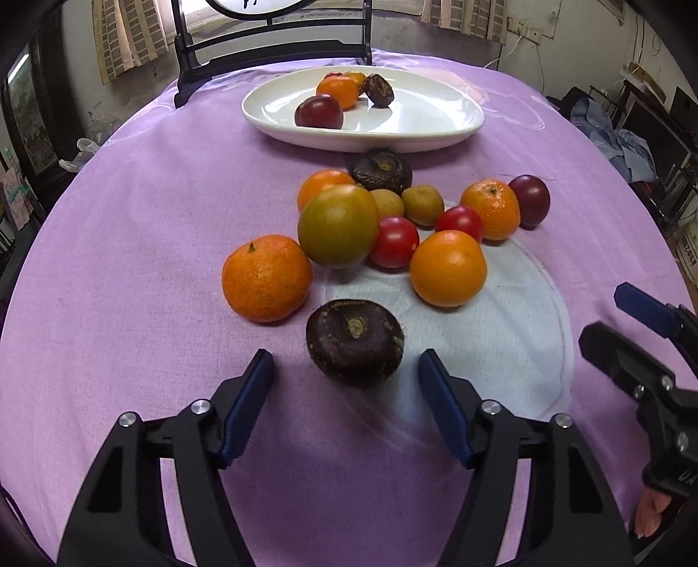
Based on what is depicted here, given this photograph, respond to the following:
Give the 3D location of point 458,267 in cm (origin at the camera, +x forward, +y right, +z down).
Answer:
(11.5, 5.2, -0.9)

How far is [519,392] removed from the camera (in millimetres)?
110

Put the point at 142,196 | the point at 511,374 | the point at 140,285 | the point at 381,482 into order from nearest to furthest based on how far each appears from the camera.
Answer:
the point at 381,482 → the point at 511,374 → the point at 140,285 → the point at 142,196

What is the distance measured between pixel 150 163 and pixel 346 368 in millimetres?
291

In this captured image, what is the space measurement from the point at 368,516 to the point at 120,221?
0.276 metres

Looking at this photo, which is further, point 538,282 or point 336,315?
point 538,282

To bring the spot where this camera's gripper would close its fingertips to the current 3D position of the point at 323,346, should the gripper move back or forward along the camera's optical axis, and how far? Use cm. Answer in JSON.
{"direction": "back", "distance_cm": 2.8}

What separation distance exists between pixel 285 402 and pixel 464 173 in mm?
215

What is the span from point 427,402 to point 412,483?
0.039m

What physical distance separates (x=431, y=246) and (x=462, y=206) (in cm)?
4.6

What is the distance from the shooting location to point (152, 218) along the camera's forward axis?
0.170 metres

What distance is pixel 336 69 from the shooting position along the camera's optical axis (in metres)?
0.285

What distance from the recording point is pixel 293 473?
0.095 m

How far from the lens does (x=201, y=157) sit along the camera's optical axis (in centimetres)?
21.0

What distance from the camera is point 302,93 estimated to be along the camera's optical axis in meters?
0.270

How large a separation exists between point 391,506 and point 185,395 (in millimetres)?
110

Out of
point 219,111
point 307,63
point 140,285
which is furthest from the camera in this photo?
point 307,63

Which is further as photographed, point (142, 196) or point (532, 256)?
point (142, 196)

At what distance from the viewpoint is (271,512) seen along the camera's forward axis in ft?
0.274

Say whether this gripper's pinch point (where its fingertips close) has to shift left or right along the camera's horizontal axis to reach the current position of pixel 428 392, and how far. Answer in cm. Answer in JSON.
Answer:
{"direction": "right", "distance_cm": 3.5}

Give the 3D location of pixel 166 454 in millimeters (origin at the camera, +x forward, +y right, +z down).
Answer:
(57, -55, 51)

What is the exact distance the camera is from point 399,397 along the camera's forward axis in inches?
4.42

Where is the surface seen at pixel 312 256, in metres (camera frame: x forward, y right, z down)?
(0.123, -0.015, -0.014)

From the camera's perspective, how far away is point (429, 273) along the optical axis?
11.8 centimetres

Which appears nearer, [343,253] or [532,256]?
[343,253]

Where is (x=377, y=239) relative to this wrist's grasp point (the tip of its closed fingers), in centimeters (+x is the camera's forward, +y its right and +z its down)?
(0.1, 1.6, -5.9)

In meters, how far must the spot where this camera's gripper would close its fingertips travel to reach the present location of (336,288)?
0.036
